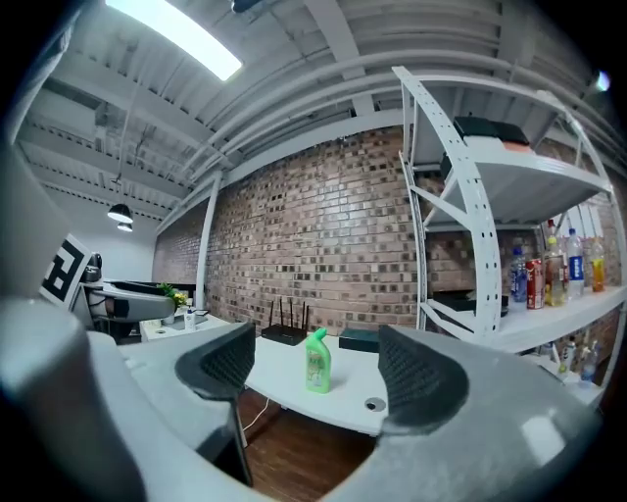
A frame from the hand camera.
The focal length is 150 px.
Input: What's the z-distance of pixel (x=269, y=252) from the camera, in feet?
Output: ~4.0 ft
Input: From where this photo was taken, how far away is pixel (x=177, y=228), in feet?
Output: ~8.4 ft
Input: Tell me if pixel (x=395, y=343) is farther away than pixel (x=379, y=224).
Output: no
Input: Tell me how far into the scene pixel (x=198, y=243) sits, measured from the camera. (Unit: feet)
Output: ~6.2 ft
